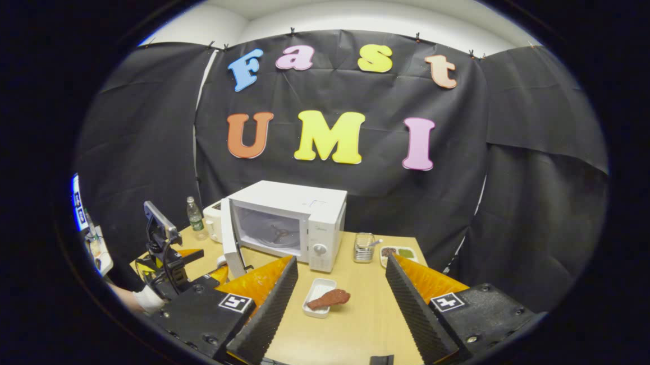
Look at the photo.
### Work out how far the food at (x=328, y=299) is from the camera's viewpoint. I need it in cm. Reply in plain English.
Looking through the camera, the food at (x=328, y=299) is about 37.2 centimetres away.

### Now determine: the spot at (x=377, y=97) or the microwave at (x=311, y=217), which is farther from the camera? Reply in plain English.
Between the spot at (x=377, y=97) and the microwave at (x=311, y=217), the more distant from the lens is the spot at (x=377, y=97).

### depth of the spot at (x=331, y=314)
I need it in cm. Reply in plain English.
From the lens, the spot at (x=331, y=314) is about 37.1 centimetres away.

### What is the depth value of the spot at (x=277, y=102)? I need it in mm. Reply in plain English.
In camera coordinates, the spot at (x=277, y=102) has a depth of 920 millimetres.

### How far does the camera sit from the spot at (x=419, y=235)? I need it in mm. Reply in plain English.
The z-distance from the camera to the spot at (x=419, y=235) is 909 millimetres.

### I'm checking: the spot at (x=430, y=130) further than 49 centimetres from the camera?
yes

